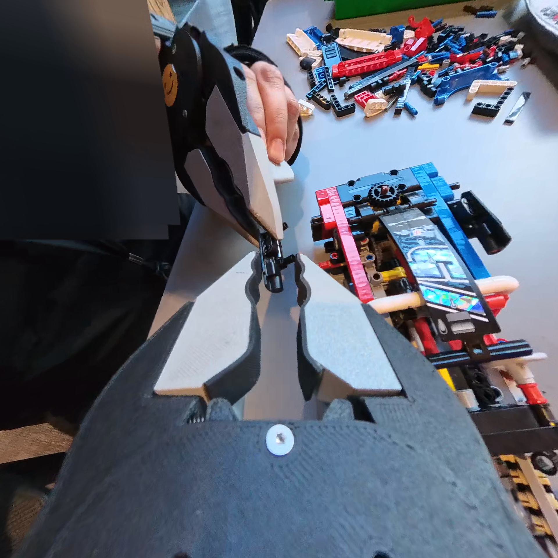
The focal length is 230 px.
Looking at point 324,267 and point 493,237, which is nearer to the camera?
point 493,237

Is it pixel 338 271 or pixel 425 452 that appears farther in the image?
pixel 338 271

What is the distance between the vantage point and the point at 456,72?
0.276 metres

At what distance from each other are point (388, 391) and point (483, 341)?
2.74 inches

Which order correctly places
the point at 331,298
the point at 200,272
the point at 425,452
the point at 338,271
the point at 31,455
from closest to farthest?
1. the point at 425,452
2. the point at 331,298
3. the point at 338,271
4. the point at 200,272
5. the point at 31,455

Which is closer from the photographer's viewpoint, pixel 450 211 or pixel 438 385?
pixel 438 385

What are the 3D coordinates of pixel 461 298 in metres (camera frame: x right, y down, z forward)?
(0.084, 0.009, 0.109)

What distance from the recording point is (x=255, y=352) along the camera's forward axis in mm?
75

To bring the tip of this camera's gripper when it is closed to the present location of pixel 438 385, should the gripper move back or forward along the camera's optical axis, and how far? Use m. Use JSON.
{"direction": "back", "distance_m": 0.088}

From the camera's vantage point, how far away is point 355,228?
6.61 inches

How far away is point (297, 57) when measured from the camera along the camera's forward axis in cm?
38.7

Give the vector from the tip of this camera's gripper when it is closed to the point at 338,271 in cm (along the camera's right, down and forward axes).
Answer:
(5.2, 0.8, 5.0)

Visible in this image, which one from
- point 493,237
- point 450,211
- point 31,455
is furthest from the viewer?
point 31,455

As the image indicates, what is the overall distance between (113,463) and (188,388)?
0.78 inches

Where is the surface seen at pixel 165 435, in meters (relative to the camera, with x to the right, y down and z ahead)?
(-0.024, 0.034, 0.050)

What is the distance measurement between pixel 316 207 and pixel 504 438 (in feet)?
0.686

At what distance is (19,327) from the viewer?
0.650 ft

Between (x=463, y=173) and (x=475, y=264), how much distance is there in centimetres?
13.9

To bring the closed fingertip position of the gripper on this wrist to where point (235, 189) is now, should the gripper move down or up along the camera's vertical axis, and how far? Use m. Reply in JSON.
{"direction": "up", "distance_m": 0.052}

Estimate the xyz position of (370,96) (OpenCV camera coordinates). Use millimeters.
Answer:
(114, -227, 291)

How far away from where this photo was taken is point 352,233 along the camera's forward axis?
0.164 m

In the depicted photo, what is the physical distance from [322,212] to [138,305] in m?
0.240

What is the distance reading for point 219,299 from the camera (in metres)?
0.096

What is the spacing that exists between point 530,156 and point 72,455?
0.352 meters

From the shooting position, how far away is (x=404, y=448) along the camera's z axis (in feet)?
0.160

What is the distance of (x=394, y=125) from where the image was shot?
0.887 feet

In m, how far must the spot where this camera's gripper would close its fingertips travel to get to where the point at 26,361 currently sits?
0.246
